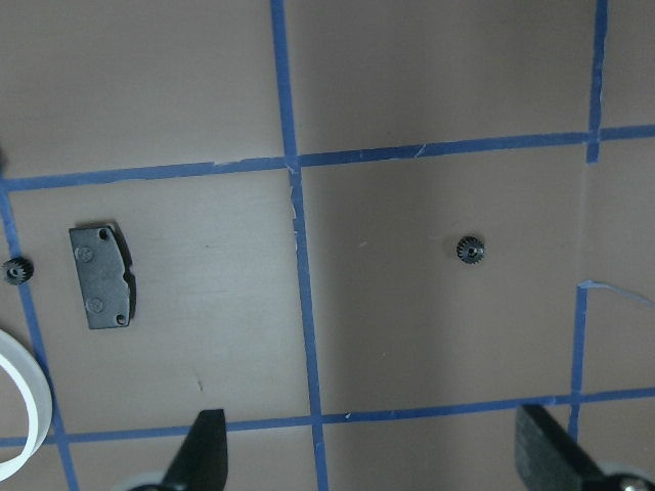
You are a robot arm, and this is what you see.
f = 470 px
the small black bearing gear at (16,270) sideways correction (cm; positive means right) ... -27.7
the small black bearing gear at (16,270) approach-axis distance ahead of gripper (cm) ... 23.7
